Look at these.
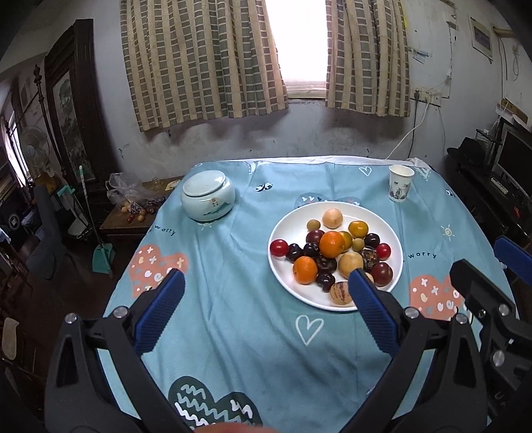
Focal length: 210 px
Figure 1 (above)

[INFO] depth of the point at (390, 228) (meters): 0.359
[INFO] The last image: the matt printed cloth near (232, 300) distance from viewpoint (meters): 0.319
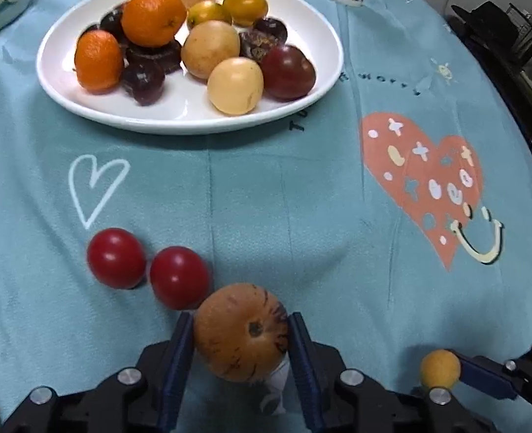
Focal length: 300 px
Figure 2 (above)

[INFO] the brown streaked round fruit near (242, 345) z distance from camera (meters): 0.106
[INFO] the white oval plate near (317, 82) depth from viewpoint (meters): 0.205
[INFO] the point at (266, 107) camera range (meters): 0.199
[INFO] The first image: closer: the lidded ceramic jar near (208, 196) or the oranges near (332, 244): oranges
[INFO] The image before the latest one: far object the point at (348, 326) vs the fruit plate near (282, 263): fruit plate near (282, 263)
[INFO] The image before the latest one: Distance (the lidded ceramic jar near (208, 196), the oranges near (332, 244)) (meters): 0.281
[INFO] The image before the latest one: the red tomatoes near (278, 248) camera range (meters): 0.346
